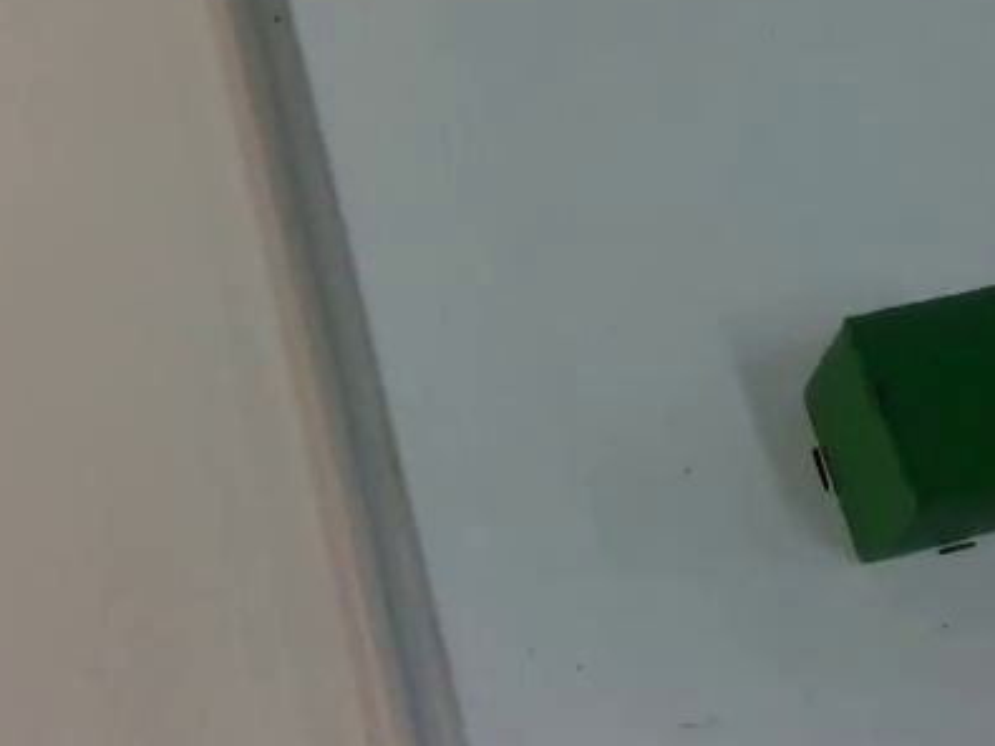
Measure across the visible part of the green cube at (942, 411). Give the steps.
True span: about 6.3 cm
Endpoints: (909, 304), (980, 535)
Span in pixels = sqrt((980 - 909)^2 + (535 - 304)^2) = 242 px
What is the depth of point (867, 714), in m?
0.387
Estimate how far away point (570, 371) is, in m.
0.414
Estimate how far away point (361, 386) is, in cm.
40.4
